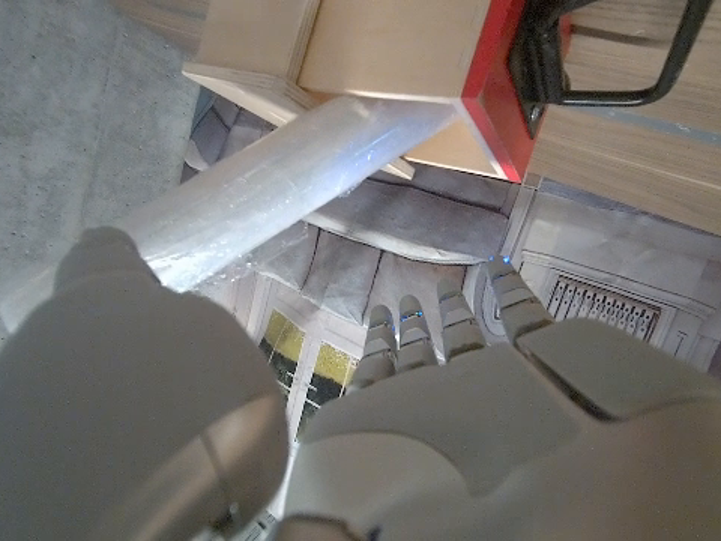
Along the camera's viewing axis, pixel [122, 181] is 33.8 in out.
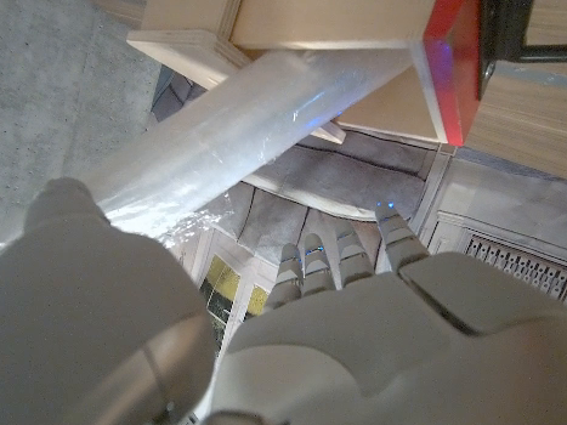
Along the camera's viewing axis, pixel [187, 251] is 32.8 in out.
